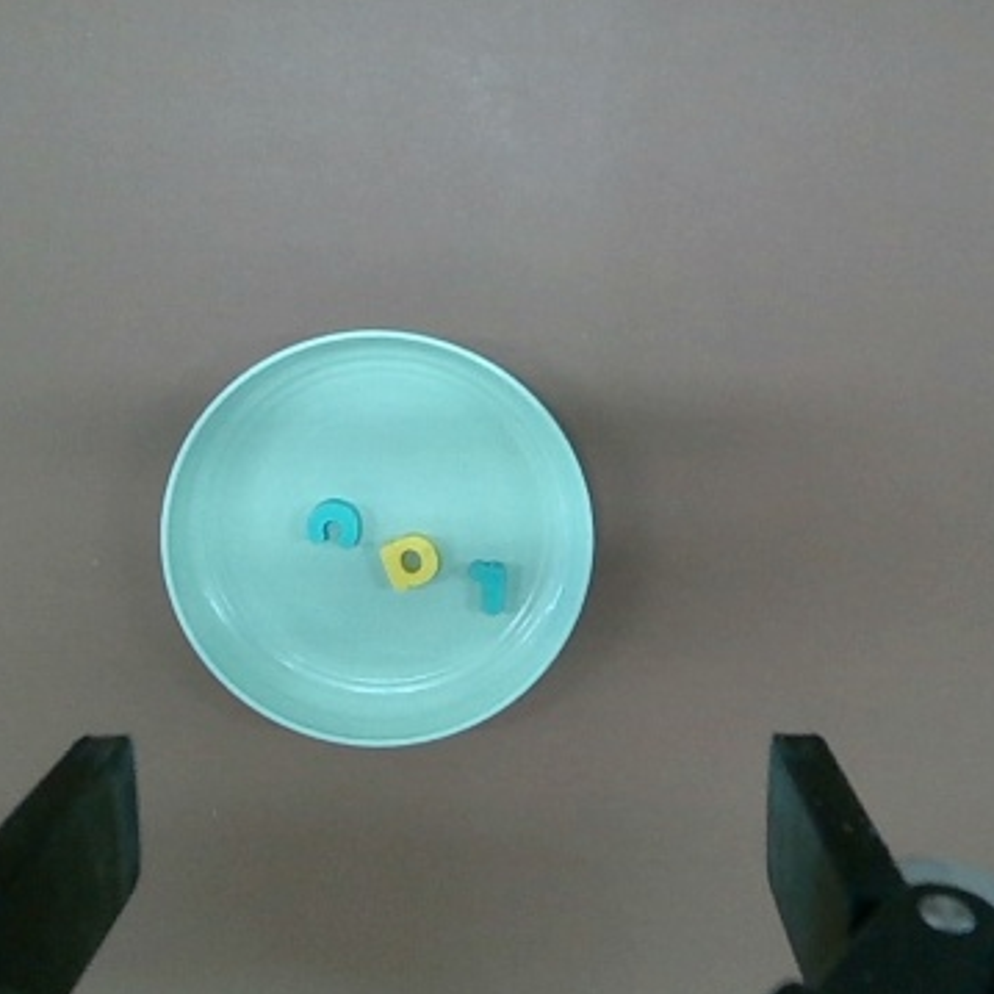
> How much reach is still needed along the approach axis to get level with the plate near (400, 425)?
13.5 inches
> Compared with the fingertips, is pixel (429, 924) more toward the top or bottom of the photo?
bottom
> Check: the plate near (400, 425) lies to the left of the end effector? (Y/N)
Y
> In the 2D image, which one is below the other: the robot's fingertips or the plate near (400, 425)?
the robot's fingertips
